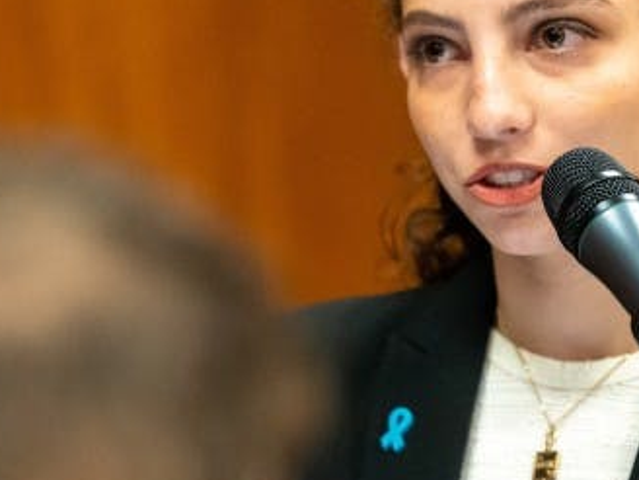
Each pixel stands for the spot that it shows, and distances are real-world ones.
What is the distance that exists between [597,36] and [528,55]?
92 millimetres

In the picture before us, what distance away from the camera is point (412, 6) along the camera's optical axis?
5920 mm

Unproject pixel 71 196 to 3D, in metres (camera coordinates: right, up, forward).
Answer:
(-0.12, 0.02, 2.52)

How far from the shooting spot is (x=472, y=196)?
5.72 meters

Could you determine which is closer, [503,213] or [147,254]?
[147,254]

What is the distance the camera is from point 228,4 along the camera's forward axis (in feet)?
36.1

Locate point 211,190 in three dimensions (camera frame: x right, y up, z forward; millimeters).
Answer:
(-224, 103, 10932)

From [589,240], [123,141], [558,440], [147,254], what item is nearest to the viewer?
[147,254]

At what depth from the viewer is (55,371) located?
94.6 inches

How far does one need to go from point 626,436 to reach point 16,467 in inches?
137

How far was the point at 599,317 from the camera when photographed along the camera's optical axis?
5.96 meters

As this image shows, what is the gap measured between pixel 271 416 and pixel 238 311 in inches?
2.4

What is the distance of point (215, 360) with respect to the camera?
252 centimetres

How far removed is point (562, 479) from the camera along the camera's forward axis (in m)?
5.86

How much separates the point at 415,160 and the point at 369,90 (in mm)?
4486

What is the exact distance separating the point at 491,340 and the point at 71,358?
3.75 meters

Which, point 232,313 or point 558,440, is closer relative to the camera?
point 232,313

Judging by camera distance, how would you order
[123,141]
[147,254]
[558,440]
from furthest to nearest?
[123,141] → [558,440] → [147,254]

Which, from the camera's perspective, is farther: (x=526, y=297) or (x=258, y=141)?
(x=258, y=141)

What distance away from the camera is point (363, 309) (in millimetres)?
6395

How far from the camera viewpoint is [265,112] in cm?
1110

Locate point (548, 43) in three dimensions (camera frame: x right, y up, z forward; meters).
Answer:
(0.25, 0.22, 5.77)

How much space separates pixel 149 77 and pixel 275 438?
814 cm
